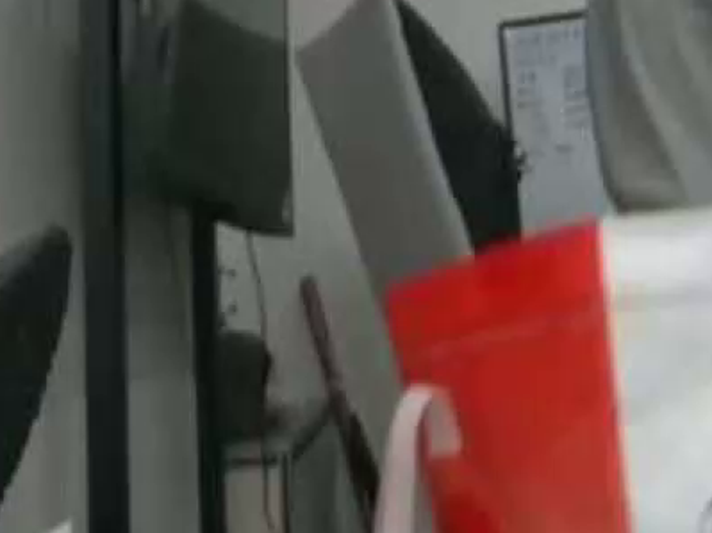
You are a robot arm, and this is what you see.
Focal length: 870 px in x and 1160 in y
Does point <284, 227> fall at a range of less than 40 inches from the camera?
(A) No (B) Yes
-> (A) No
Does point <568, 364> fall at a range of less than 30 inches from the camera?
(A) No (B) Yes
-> (B) Yes
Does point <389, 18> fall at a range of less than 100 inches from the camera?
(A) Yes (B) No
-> (A) Yes
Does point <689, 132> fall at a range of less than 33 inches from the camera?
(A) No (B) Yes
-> (A) No
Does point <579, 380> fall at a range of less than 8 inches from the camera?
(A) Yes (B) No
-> (B) No
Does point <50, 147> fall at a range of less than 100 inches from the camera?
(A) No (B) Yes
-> (B) Yes
